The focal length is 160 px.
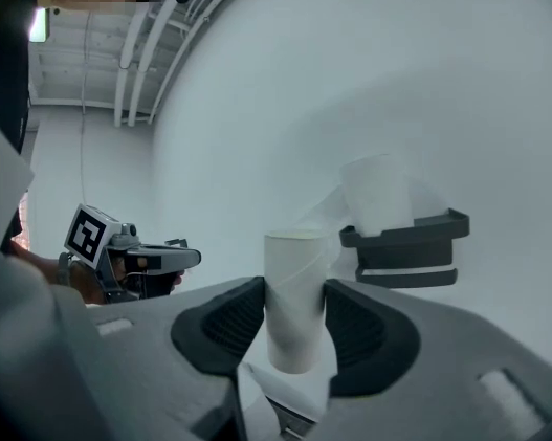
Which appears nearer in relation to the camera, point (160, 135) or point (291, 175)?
point (291, 175)

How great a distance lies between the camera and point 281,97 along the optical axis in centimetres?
33.8

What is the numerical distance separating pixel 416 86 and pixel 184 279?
153.2 cm

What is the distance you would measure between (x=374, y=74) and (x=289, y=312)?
389 millimetres

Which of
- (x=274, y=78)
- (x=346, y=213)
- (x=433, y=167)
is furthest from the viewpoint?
(x=274, y=78)

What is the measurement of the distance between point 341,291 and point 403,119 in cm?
29.0

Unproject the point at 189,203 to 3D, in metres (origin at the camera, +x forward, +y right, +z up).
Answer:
(0.827, -0.482, 0.084)

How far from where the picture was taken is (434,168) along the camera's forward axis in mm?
172

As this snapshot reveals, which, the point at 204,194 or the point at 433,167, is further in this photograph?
the point at 204,194

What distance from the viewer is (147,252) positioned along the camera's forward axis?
20.2 cm

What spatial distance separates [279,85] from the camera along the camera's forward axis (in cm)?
33.6

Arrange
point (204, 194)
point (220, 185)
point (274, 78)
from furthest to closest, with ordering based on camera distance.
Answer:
point (204, 194), point (220, 185), point (274, 78)

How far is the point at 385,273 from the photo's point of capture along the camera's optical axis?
245 millimetres

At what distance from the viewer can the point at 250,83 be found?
404mm

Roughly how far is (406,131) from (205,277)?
976 millimetres

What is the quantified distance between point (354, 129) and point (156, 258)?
15.48 inches

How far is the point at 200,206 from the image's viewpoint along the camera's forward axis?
722 millimetres

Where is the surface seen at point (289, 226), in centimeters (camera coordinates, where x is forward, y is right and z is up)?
(38.2, 3.3, -1.5)

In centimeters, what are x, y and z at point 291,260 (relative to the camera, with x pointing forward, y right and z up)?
(10.0, 1.0, -2.5)

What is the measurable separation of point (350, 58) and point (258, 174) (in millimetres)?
363

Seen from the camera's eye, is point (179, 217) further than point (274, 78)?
Yes

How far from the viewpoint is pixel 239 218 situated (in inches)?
20.23

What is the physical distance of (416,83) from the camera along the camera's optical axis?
0.149 meters
